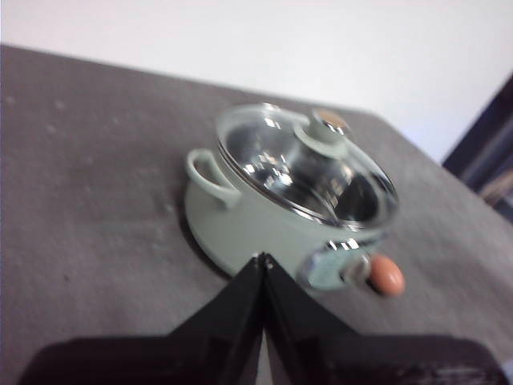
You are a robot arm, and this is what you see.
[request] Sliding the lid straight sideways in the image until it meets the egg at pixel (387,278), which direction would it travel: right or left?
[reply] right
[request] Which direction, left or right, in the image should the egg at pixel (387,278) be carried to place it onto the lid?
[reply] left
